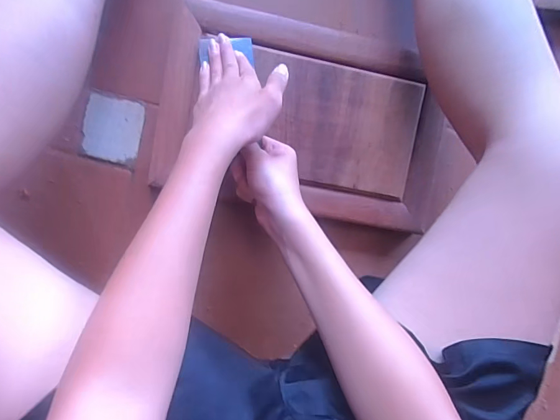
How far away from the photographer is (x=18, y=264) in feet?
0.97

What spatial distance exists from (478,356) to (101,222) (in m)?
0.45

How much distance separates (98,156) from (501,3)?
49.0cm

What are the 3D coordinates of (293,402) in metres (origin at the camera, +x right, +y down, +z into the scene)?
(0.012, 0.176, 0.339)

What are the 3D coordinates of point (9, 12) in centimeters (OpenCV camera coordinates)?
(-22.5, -16.4, 30.7)

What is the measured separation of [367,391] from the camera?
0.32m

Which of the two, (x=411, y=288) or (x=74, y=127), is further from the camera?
(x=74, y=127)

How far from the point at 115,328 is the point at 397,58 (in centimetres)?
46.9

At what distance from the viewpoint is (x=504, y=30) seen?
0.41 meters

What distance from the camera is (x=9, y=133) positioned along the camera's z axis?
0.31m

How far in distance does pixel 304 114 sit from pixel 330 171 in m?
0.08

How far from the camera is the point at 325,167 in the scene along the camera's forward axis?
0.49 m

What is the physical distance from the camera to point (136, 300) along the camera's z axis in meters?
0.26

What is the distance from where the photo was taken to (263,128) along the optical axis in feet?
1.22

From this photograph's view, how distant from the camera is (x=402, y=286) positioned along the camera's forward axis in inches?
15.42

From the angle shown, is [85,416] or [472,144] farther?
[472,144]

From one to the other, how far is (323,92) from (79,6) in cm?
28.3

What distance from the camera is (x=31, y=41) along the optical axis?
0.31m

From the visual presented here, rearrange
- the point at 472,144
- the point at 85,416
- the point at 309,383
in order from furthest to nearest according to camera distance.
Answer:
the point at 472,144 → the point at 309,383 → the point at 85,416

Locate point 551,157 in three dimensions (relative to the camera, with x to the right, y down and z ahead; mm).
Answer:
(248, -48, 363)

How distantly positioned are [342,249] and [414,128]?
18.8 centimetres

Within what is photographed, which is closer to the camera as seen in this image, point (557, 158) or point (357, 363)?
point (357, 363)

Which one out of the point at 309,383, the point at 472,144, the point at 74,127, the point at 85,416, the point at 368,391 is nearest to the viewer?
the point at 85,416
